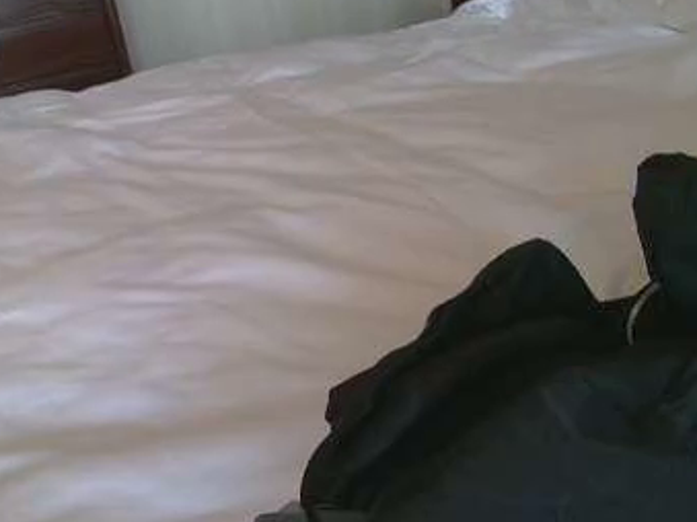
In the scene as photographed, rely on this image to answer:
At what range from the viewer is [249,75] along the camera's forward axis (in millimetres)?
1399

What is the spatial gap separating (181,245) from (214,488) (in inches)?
12.34

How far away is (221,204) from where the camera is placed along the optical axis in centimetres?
75.3

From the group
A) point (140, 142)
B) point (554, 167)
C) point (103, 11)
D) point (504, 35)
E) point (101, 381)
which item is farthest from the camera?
point (103, 11)

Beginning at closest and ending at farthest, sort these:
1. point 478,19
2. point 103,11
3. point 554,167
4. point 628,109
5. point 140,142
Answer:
1. point 554,167
2. point 628,109
3. point 140,142
4. point 478,19
5. point 103,11

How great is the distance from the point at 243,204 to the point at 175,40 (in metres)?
2.916

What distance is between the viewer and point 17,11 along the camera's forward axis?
2.718m

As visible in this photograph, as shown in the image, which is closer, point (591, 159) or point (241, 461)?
point (241, 461)

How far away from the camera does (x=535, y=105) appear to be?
3.100ft

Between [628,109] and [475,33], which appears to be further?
[475,33]

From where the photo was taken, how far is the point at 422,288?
56.4 cm

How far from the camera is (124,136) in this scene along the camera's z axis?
111.2cm

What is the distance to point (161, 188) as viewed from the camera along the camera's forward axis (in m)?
0.846

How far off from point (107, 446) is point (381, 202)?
34.4 centimetres

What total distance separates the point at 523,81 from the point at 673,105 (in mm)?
277

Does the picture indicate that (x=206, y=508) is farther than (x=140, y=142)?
No

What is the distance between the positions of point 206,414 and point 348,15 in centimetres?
349.0

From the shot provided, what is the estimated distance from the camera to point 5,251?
72.9cm

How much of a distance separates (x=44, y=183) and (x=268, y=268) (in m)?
0.451

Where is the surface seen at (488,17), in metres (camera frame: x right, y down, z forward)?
(0.281, -0.494, 1.750)

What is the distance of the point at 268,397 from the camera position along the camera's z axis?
455mm

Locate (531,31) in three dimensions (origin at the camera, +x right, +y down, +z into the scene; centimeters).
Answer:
(30.1, -37.9, 143.3)

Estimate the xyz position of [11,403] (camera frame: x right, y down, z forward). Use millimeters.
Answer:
(-210, 89, 481)
